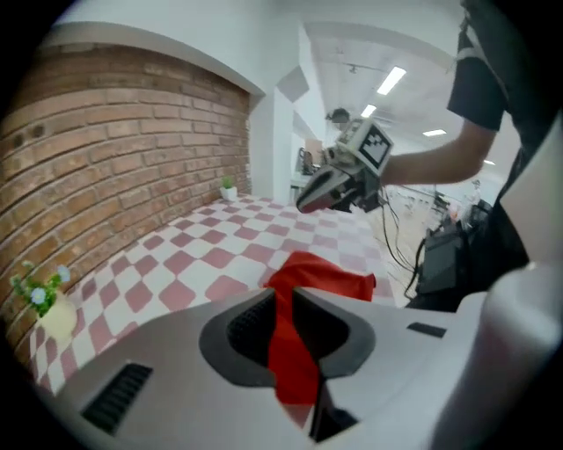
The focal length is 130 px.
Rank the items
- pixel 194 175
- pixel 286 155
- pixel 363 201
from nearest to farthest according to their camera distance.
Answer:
pixel 363 201
pixel 194 175
pixel 286 155

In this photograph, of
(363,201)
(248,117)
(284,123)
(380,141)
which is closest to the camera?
(380,141)

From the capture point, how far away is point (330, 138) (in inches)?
176.18

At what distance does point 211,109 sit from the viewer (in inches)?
19.62

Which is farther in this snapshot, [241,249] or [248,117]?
[248,117]

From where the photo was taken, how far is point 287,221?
0.542 metres

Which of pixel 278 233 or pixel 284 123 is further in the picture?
pixel 284 123

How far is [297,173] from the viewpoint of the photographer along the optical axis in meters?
1.740

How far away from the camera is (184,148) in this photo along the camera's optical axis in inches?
17.74

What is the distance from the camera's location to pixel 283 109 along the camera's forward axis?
82.3 centimetres

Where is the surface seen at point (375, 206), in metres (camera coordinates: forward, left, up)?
(0.229, -0.182, 0.034)

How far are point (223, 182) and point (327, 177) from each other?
68.5 centimetres

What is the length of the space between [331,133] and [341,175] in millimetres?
5712

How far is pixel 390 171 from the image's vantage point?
0.196 metres

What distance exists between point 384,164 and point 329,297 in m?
0.214

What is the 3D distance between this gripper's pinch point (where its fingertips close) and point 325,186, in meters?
0.167

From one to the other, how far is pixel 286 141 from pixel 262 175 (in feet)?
1.216

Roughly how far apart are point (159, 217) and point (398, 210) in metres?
4.698

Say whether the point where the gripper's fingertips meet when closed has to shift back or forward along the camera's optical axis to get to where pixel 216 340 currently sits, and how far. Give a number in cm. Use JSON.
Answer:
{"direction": "back", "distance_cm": 6.8}

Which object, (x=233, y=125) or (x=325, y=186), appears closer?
(x=325, y=186)

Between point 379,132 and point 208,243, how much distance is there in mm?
485

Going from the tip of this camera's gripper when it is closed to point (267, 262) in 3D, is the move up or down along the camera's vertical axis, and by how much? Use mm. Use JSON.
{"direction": "down", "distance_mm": 45}

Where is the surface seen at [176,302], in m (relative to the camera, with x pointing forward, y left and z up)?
(0.205, 0.216, -0.161)

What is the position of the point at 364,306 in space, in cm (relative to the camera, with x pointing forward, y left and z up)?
(6.8, -5.2, -5.2)

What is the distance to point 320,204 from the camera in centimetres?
21.8

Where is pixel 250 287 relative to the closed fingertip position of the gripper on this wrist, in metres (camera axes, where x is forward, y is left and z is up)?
(0.154, 0.076, -0.083)

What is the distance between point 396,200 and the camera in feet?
11.281
